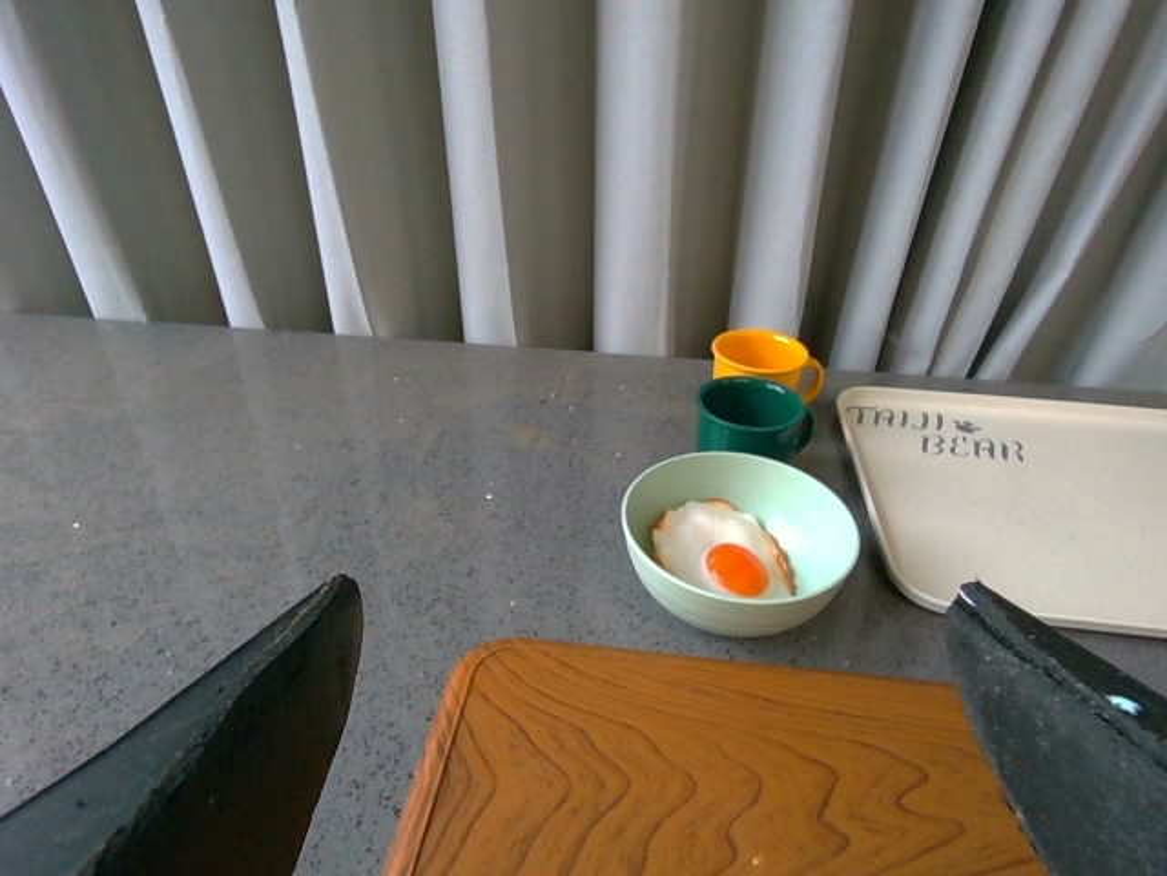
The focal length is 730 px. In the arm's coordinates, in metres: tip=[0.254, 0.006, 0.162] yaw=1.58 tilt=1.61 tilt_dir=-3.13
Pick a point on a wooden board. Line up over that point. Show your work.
Wooden board: at (730, 767)
Where the gripper would land: below the image
Offset right in the image ≈ 0.063 m
Offset up in the image ≈ 0.139 m
Image right, in the arm's axes = (cos(yaw), sin(yaw)) = (cos(1.58), sin(1.58)) = (-0.009, 1.000)
Image up, in the arm's axes = (-sin(yaw), cos(yaw)) = (-1.000, -0.009)
Move = offset right × image right + offset up × image up = 0.063 × (-0.009, 1.000) + 0.139 × (-1.000, -0.009) = (-0.140, 0.062) m
New position = tip + move = (0.254, 0.006) + (-0.140, 0.062) = (0.114, 0.068) m
Length of the move = √((-0.140)² + 0.062²) = 0.153 m
Lined up already (within 0.02 m)? 0.153 ≥ 0.02, so no
